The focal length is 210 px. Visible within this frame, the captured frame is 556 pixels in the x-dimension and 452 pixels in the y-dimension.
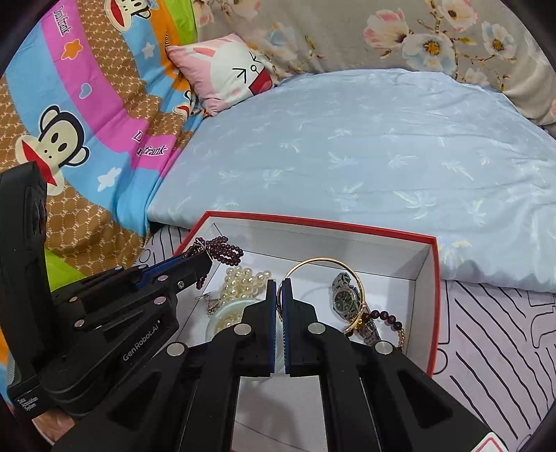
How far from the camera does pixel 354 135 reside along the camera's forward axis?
318 millimetres

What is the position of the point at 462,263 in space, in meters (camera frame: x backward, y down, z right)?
(-0.141, 0.026, 0.165)

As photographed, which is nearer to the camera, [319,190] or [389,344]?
[389,344]

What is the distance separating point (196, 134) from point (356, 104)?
0.432 m

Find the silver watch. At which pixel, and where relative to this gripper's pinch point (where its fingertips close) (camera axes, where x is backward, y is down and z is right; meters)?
(344, 299), offset (-0.048, 0.021, 0.056)

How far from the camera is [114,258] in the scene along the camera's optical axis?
0.343 meters

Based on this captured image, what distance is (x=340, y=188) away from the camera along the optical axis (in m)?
0.242

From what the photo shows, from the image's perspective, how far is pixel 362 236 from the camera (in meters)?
0.165

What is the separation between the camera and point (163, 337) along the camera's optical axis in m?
0.085

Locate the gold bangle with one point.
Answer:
[325, 260]

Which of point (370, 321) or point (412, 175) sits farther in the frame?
point (412, 175)

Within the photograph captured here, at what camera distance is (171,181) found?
1.233ft

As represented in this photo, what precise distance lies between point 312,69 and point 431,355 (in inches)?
38.29

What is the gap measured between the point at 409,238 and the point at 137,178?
0.472m

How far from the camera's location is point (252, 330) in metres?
0.077

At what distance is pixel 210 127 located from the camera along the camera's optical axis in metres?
0.542

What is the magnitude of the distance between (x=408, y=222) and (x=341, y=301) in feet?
0.335

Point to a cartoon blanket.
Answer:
(87, 104)

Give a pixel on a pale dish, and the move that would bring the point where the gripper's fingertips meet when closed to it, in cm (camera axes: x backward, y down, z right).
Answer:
(226, 313), offset (-3.5, 2.8, -4.4)

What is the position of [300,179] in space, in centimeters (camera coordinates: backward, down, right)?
(-27.0, -7.0, 2.7)

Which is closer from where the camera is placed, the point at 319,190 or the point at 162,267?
the point at 162,267
